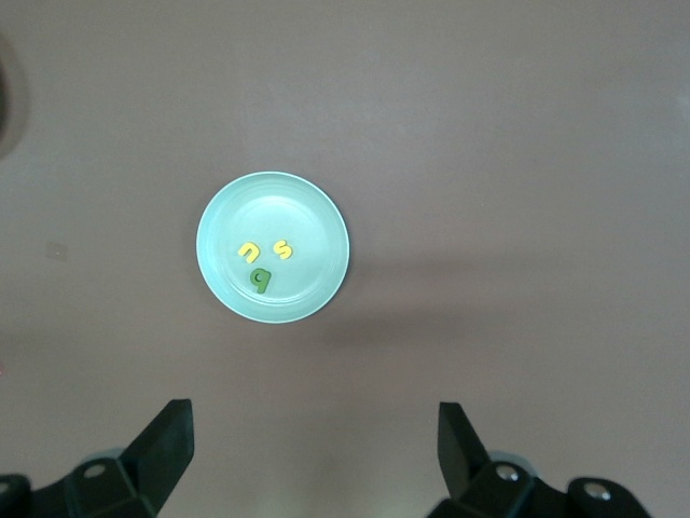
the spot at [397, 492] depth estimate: 0.618 m
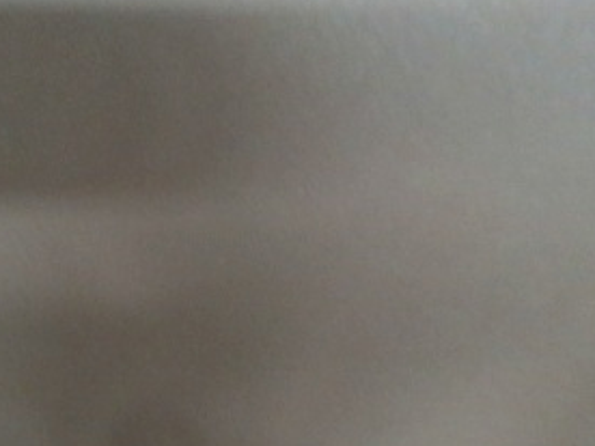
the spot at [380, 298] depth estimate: 0.150 m
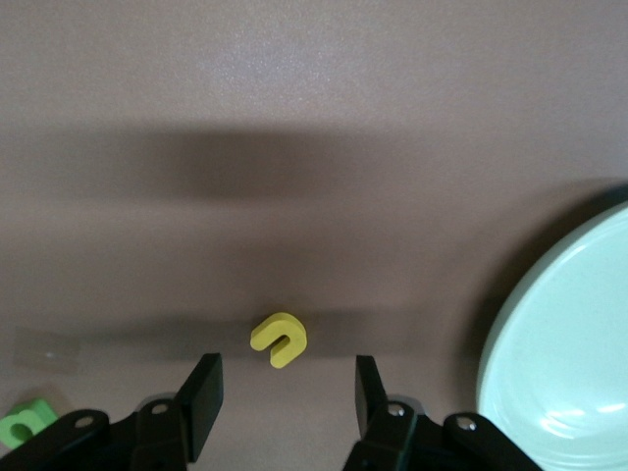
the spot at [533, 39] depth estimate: 0.163 m
